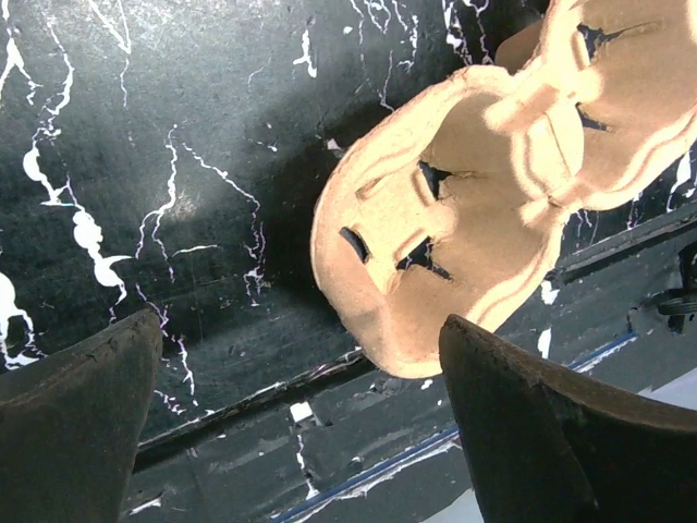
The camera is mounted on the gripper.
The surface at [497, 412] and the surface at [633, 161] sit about 166 mm from each other.
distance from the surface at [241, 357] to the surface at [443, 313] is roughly 88 mm
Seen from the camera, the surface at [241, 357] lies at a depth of 197 mm.
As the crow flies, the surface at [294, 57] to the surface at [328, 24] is 18 mm.
